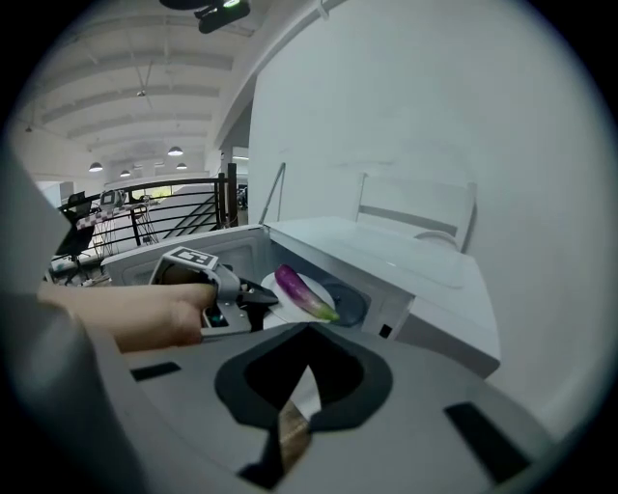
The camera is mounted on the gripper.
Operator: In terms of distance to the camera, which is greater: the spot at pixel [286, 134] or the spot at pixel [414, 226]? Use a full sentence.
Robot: Measured from the camera, the farther of the spot at pixel [286, 134] and the spot at pixel [414, 226] is the spot at pixel [286, 134].
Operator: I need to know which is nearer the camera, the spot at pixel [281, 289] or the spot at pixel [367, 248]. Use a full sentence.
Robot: In this photo, of the spot at pixel [281, 289] and the spot at pixel [367, 248], the one closer to the camera is the spot at pixel [367, 248].
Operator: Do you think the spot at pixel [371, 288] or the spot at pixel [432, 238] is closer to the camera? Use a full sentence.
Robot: Comparing how far the spot at pixel [371, 288] and the spot at pixel [432, 238] are from the camera, the nearer is the spot at pixel [371, 288].
